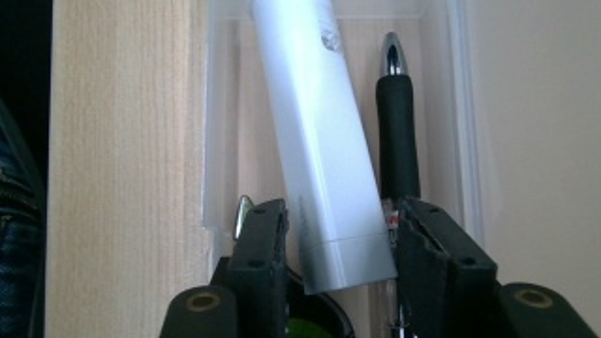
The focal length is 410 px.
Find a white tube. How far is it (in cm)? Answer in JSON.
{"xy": [329, 173], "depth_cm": 10.7}
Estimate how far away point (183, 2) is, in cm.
13.9
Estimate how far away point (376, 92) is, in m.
0.129
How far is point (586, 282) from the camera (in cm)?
12.8
